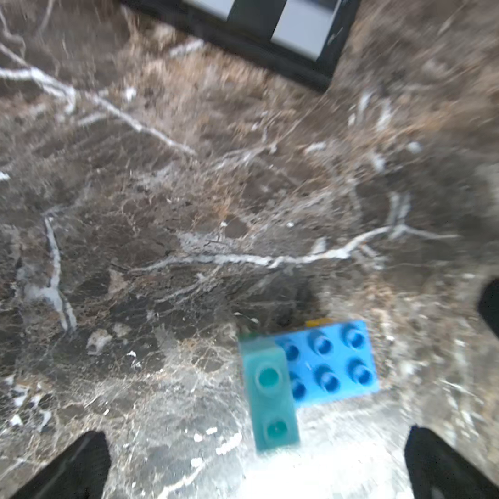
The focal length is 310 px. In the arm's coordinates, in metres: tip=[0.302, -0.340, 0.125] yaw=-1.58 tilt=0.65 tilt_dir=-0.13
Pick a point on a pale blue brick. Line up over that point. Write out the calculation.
Pale blue brick: at (333, 363)
Spot straight below the gripper: (250, 433)
Gap right in the image ≈ 0.043 m
Gap up in the image ≈ 0.016 m
Image right, in the arm's axes = (cos(yaw), sin(yaw)) = (cos(-1.58), sin(-1.58)) = (-0.009, -1.000)
Image up, in the arm's axes = (-sin(yaw), cos(yaw)) = (1.000, -0.009)
Move = gap right × image right + gap up × image up = 0.043 × (-0.009, -1.000) + 0.016 × (1.000, -0.009) = (0.016, -0.043) m
Target = tip + move = (0.302, -0.340) + (0.016, -0.043) = (0.318, -0.383) m
Length of the move = √(0.016² + (-0.043)²) = 0.046 m
Lined up already (within 0.02 m)? 0.046 ≥ 0.02, so no
